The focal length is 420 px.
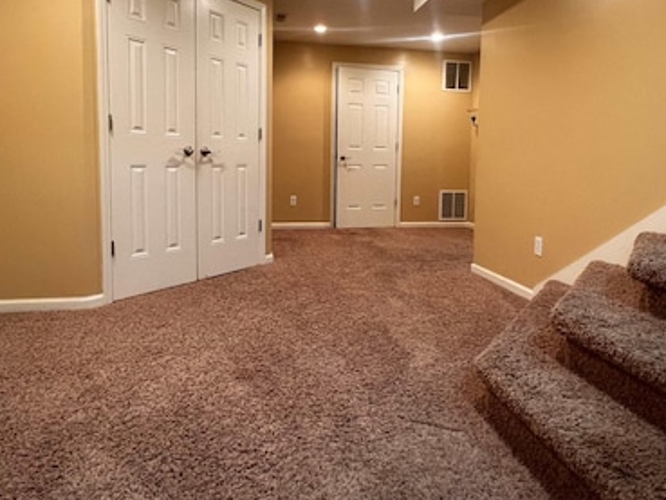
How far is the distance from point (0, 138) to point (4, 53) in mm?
434

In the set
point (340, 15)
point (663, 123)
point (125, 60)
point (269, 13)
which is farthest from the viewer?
point (340, 15)

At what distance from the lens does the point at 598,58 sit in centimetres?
191

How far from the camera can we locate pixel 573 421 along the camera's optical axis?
116 centimetres

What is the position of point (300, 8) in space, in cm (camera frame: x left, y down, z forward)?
(29, -226, 365)

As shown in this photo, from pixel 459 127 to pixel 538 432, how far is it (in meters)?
4.80

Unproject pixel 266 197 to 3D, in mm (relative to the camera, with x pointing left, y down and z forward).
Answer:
(526, -453, 3420)

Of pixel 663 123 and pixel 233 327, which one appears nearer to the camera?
pixel 663 123

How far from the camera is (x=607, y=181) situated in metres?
1.96

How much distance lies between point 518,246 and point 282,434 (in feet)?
6.23

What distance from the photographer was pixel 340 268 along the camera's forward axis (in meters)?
3.38

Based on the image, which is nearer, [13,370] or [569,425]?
[569,425]

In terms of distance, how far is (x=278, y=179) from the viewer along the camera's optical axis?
504cm

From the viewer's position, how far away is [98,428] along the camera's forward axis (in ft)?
4.77

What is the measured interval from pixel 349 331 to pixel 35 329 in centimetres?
153

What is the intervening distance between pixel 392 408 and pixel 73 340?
1513mm

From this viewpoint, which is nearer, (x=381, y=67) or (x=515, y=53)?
(x=515, y=53)

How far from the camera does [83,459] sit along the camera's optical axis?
4.33 feet

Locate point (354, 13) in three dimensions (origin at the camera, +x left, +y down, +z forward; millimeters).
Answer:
(-218, -2275, 3752)

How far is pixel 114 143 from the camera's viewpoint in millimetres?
2400

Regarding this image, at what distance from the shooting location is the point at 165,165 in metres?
2.68

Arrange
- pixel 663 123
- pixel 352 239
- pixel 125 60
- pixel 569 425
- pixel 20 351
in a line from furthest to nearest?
1. pixel 352 239
2. pixel 125 60
3. pixel 20 351
4. pixel 663 123
5. pixel 569 425

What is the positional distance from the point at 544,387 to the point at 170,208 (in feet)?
7.61
